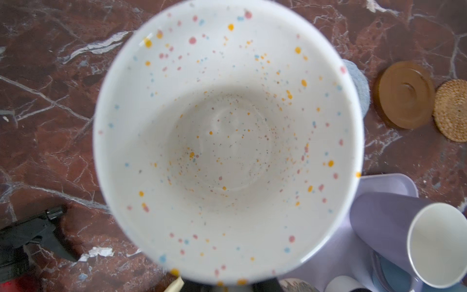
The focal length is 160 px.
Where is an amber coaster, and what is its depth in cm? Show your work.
Location: (404, 88)
Edges: (402, 128), (405, 61)
Size in the image = √((405 - 402)² + (128 - 61)²) = 67 px
True size ≈ 10.9 cm
Depth = focal length × true size / size in the image = 160 × 10.9 / 67 = 26.0 cm
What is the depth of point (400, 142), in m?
0.288
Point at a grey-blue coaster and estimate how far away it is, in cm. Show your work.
Location: (360, 81)
Edges: (352, 62), (368, 109)
Size in the image = √((368 - 352)² + (109 - 62)²) = 50 px
True size ≈ 7.9 cm
Depth = focal length × true size / size in the image = 160 × 7.9 / 50 = 25.3 cm
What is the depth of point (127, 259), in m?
0.233
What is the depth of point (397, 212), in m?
0.202
